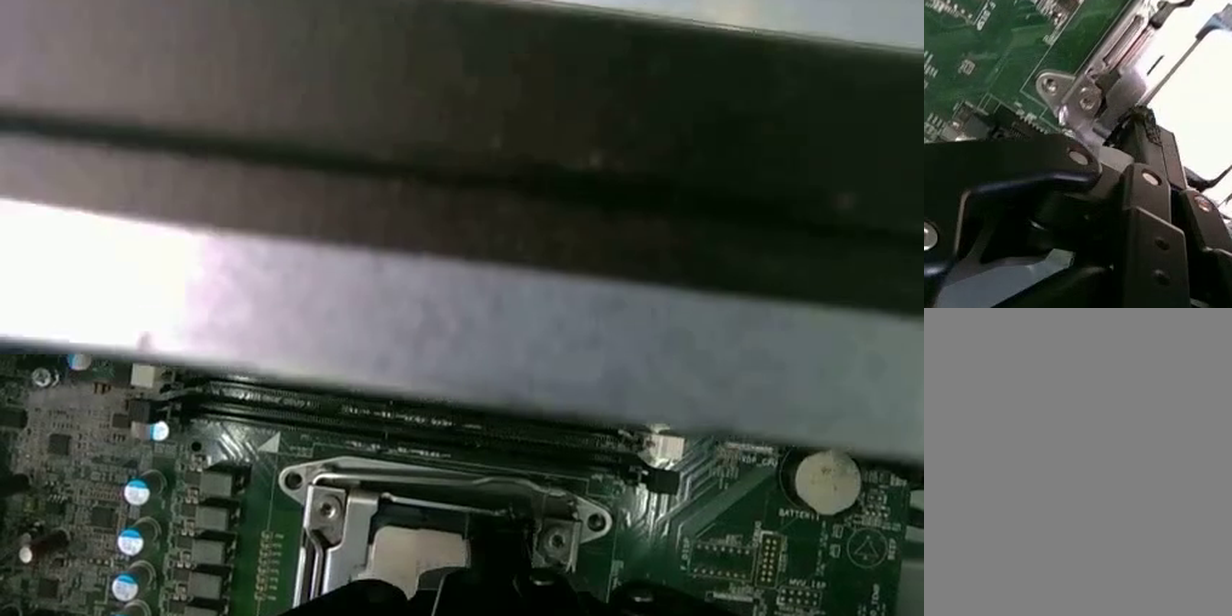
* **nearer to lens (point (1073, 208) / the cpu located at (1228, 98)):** point (1073, 208)
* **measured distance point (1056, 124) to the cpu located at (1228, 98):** 0.060 m
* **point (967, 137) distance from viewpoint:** 0.159 m
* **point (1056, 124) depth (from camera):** 0.173 m
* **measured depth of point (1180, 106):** 0.159 m
